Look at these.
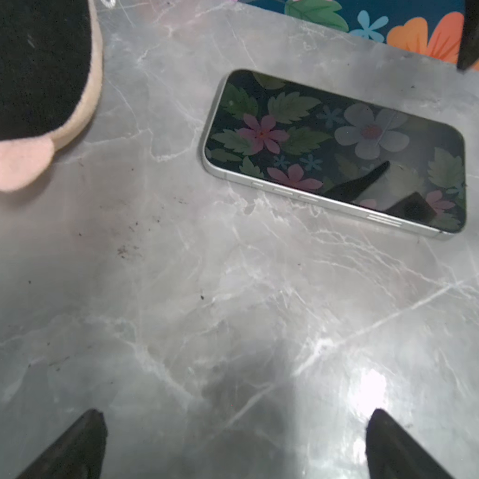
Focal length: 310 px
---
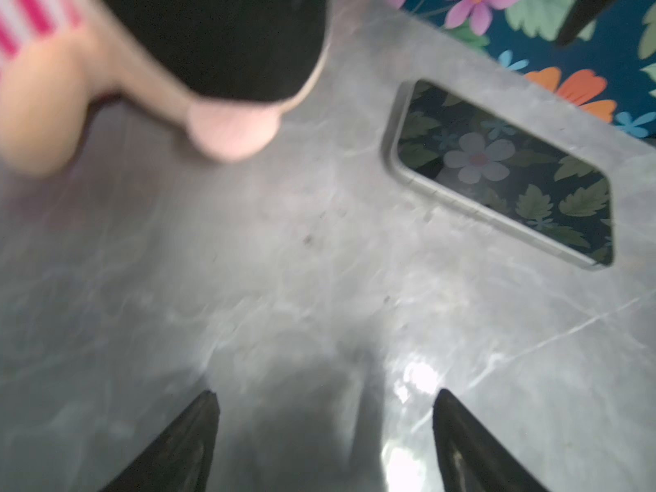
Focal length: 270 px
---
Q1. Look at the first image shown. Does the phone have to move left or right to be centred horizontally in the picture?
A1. Left.

